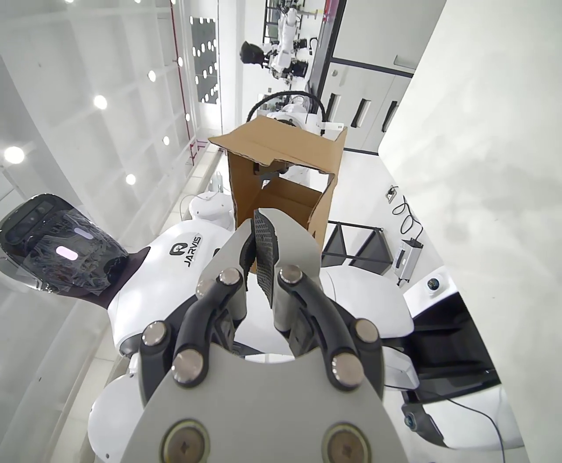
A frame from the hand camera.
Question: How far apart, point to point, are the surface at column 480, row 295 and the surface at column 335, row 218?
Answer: about 2.70 meters

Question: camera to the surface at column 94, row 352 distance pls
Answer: about 4.11 meters

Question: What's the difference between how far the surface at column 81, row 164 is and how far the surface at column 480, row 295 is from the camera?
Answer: about 3.35 meters

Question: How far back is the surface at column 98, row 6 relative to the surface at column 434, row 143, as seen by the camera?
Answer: about 2.78 meters

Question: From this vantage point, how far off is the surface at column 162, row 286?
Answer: about 0.36 meters

